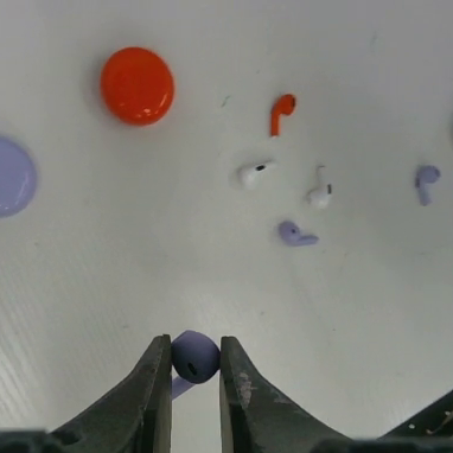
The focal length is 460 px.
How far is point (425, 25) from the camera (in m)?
0.376
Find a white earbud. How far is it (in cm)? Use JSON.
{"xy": [318, 198], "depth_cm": 35.5}
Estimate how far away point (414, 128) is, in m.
0.381
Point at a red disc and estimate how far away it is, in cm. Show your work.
Position in the image: (136, 77)
Endpoints: (137, 48), (137, 125)
Size in pixels = 125 − 48 = 77 px
True size ≈ 4.8 cm
Distance from the camera = focal length × true size ÷ size in pixels = 460 × 4.8 ÷ 77 = 28.7 cm
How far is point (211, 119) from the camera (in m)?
0.331
